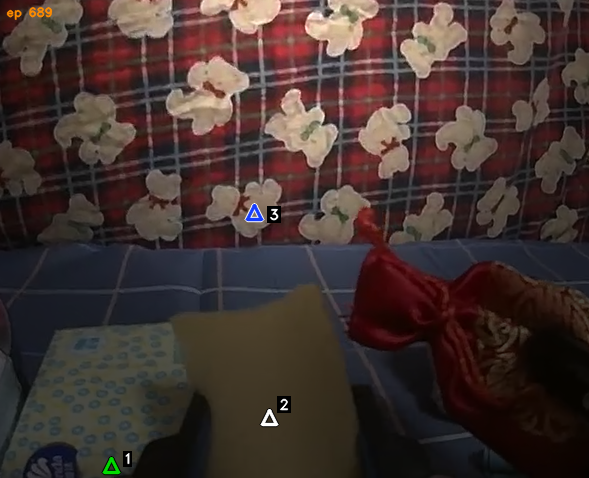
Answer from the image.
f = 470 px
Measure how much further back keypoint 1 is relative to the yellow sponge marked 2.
Looks like 0.034 m.
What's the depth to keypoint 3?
Somewhere near 0.475 m.
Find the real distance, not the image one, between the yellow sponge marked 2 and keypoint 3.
Best guess: 0.384 m.
